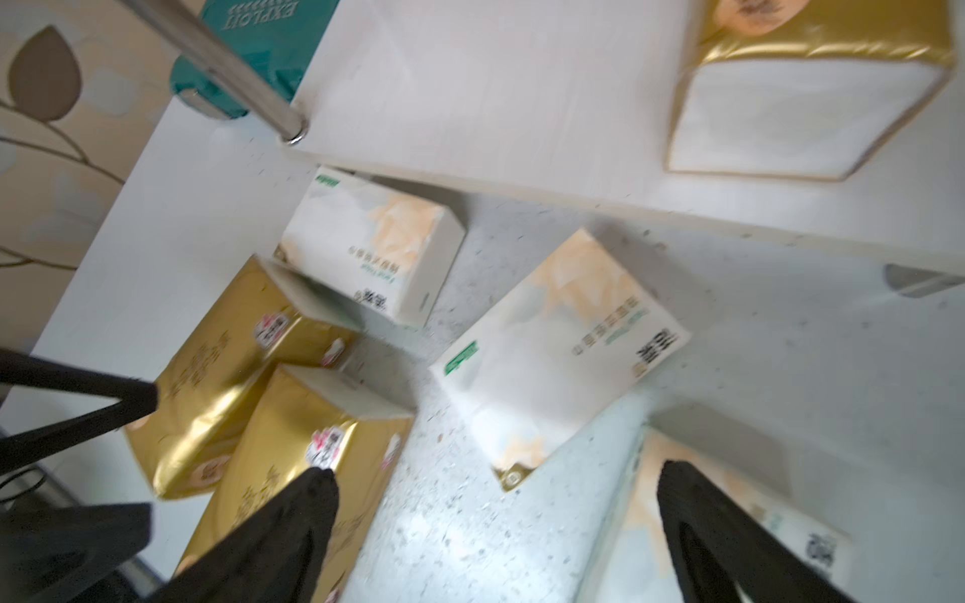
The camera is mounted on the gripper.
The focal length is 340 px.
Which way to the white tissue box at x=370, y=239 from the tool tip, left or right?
left
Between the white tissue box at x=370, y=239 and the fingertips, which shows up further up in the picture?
the white tissue box at x=370, y=239
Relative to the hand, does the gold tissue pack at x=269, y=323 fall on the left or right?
left
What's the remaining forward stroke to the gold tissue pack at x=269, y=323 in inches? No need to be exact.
6
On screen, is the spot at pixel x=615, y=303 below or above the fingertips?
above
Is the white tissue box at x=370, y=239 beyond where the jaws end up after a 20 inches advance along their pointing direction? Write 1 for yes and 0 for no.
0
